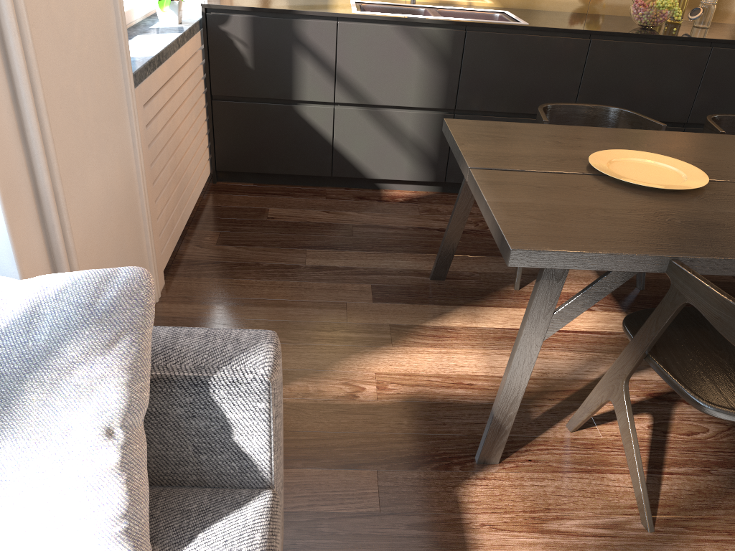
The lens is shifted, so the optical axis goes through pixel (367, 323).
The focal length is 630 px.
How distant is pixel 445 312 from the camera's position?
2.50 meters

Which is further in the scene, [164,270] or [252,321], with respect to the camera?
[164,270]

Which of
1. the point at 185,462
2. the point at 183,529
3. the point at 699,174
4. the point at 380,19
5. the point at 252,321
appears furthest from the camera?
the point at 380,19

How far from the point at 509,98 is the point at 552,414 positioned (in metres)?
1.93

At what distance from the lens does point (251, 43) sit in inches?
122

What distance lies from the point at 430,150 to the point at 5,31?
8.08 feet

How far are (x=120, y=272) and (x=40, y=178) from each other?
1.97ft

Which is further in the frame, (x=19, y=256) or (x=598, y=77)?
(x=598, y=77)

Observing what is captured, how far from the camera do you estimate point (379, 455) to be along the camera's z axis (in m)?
1.82

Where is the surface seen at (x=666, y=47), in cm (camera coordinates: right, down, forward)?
(150, -138, 319)

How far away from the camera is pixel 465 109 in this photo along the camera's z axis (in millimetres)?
3311

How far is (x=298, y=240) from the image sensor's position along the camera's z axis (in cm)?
295

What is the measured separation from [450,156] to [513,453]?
2.04m

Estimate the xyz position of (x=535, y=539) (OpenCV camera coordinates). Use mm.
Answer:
(424, 549, 1607)

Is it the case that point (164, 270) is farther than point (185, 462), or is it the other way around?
point (164, 270)

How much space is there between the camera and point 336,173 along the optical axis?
3473 mm

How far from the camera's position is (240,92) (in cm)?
322

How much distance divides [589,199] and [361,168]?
6.22 feet

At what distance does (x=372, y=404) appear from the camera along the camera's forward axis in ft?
6.57

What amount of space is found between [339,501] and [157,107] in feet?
5.24

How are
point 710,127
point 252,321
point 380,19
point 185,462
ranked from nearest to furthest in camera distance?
point 185,462 → point 252,321 → point 710,127 → point 380,19

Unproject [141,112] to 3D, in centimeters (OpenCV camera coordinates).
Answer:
(-77, -71, 215)

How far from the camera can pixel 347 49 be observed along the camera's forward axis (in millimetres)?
3127
